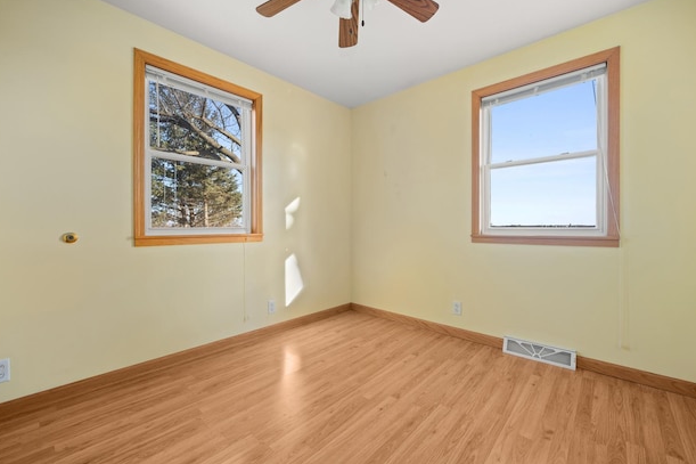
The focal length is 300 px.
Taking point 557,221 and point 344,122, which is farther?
point 344,122

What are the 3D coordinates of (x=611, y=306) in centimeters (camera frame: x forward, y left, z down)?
(216, -193, 54)

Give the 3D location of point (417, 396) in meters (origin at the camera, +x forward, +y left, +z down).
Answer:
(1.90, -0.45, 1.06)

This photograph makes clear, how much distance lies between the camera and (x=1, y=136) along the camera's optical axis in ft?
5.54

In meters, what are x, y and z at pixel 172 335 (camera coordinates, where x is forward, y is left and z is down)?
(2.35, 1.40, 0.83)

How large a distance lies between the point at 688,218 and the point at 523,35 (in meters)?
1.75

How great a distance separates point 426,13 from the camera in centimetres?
174

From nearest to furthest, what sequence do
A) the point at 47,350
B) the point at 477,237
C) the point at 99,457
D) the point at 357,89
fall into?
the point at 99,457 < the point at 47,350 < the point at 477,237 < the point at 357,89

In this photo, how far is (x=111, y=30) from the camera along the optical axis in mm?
2055

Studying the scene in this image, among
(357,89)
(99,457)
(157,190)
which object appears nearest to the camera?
(99,457)

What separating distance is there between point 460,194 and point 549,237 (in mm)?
840

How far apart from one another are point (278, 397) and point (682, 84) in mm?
3316

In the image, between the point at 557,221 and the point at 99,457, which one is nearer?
the point at 99,457

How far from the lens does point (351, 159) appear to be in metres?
3.90

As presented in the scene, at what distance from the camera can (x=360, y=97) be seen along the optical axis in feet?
11.6

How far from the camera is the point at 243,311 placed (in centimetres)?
278

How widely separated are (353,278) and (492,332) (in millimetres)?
1764

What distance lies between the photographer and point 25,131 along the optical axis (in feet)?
5.78

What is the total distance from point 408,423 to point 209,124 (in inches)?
109

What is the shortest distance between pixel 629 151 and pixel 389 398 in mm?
2388

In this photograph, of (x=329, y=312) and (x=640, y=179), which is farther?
(x=329, y=312)

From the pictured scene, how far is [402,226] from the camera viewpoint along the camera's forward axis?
133 inches

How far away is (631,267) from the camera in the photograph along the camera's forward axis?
2.09 metres
